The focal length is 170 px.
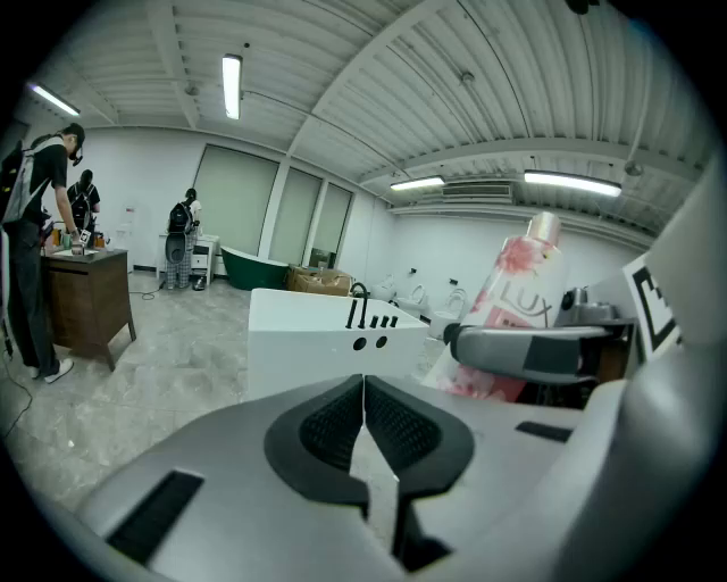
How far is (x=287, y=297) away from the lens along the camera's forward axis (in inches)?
56.42

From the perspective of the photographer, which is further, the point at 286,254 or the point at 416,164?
the point at 286,254

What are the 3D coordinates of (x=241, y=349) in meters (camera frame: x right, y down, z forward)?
(-1.139, 0.539, 1.343)

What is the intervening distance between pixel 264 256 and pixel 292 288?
3.530 feet

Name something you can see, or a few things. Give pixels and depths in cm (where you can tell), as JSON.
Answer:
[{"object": "bottle", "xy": [510, 308]}, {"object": "bathtub", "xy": [331, 335], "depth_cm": 102.9}]

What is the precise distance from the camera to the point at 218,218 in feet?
8.745

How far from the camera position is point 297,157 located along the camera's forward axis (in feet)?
9.360

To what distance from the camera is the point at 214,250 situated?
2.533 metres

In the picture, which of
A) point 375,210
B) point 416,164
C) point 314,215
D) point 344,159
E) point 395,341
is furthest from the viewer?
point 375,210

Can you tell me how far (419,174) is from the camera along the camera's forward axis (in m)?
2.943

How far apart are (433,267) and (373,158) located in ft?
8.896

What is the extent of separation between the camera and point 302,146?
2700 mm

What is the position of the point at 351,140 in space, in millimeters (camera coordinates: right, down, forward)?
(-227, -2610, 2397)

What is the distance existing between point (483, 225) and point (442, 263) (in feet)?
3.978

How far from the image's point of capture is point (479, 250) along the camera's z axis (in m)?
3.104

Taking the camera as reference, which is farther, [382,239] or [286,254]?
[382,239]

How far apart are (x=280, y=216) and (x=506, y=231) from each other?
15.370 feet

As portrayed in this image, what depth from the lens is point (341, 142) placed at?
2492 mm
